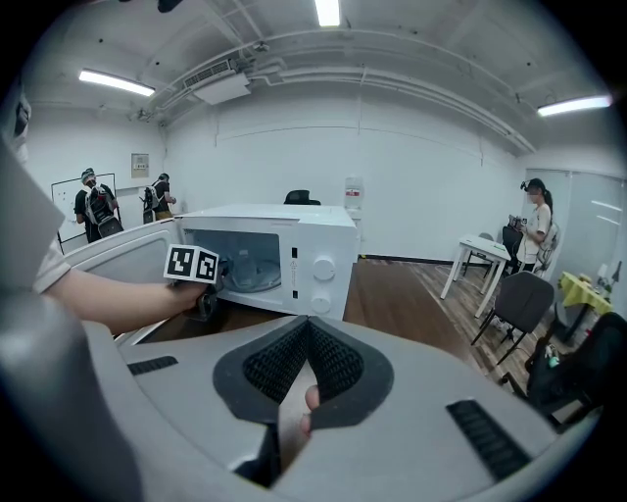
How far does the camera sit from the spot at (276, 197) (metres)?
2.45m
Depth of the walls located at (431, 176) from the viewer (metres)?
1.90m
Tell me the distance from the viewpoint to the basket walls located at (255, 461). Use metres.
Basket walls not visible
